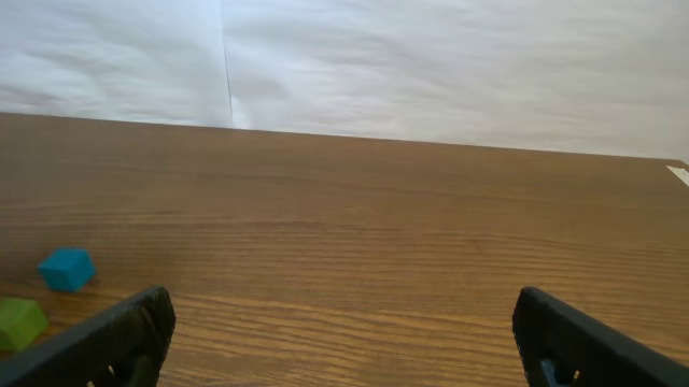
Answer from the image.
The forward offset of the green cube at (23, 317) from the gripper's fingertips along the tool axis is 4 inches.
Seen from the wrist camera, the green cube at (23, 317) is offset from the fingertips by 9 inches left.
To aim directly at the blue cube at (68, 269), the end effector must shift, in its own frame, down.
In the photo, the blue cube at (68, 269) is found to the left of the gripper.
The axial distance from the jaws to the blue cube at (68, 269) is 6 inches.
